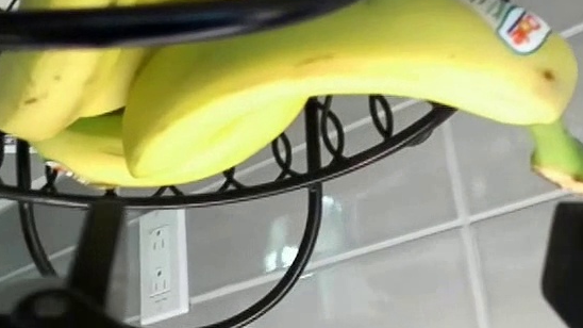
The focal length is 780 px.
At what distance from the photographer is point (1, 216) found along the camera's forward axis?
3.301ft

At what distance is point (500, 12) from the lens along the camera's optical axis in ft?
0.786

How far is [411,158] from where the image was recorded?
598mm

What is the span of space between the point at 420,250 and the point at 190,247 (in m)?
0.266

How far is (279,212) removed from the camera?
2.275 feet

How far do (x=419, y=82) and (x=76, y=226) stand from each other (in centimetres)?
71.8

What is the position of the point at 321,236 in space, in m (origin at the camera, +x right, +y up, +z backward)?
(0.023, -0.059, -0.637)

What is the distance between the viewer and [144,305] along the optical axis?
783 mm

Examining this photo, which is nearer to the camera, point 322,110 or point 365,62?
point 365,62

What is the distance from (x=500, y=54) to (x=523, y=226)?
31.3 cm

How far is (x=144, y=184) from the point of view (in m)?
0.327

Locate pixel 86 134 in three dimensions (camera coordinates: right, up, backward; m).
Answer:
(-0.090, 0.013, -0.334)

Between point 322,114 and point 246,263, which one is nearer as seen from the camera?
point 322,114

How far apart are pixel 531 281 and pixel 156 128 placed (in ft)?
1.068

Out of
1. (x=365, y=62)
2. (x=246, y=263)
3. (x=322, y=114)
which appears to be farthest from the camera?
(x=246, y=263)

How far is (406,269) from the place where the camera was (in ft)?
1.906

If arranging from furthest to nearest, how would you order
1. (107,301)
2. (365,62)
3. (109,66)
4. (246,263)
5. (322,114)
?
1. (246,263)
2. (322,114)
3. (109,66)
4. (365,62)
5. (107,301)

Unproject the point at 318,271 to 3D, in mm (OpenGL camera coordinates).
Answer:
(20, -85, -634)

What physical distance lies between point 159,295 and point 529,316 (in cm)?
38.1

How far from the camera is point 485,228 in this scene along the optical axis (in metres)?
0.547

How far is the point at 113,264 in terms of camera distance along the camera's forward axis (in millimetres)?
129

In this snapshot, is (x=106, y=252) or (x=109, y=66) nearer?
(x=106, y=252)

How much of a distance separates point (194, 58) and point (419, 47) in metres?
0.072
